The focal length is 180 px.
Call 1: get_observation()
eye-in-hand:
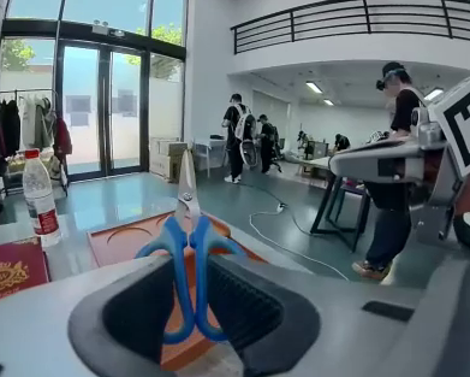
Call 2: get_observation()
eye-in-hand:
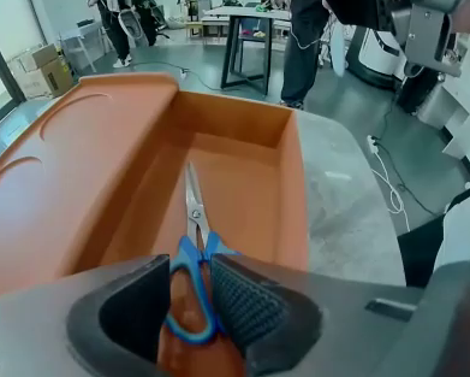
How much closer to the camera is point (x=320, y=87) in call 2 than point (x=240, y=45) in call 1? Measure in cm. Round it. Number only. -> 178
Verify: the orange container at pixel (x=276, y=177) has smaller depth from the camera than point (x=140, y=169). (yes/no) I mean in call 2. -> No.
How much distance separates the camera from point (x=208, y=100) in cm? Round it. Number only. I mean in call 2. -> 17
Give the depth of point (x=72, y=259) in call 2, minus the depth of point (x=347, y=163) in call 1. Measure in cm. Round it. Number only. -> -13
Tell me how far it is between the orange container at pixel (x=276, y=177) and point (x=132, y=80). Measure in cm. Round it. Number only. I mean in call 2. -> 19
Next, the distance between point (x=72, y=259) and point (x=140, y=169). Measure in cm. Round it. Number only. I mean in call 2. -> 8
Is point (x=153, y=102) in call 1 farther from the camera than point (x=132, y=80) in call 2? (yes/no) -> Yes.
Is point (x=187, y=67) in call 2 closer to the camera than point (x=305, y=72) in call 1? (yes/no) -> Yes.
